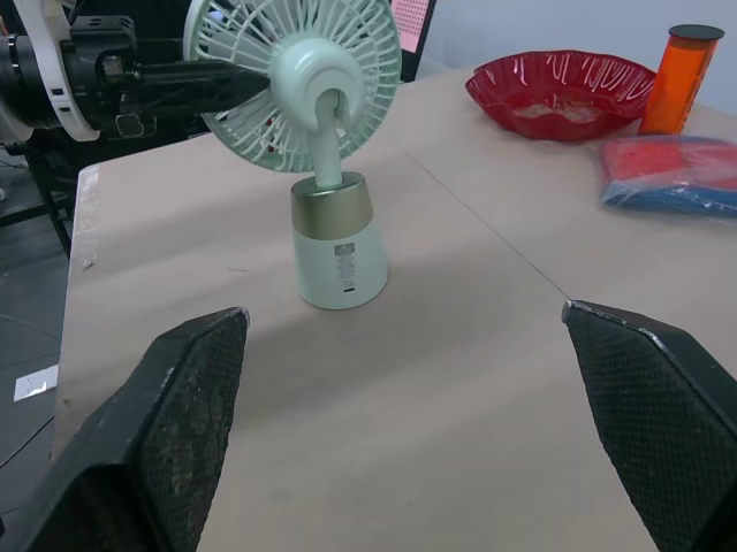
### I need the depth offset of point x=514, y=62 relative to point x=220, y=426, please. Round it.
Approx. 55 cm

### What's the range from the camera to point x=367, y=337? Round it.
Approx. 34 cm

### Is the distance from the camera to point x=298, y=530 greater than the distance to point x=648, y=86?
No

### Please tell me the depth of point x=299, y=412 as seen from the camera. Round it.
Approx. 30 cm

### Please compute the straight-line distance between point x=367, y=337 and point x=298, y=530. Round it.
Approx. 14 cm

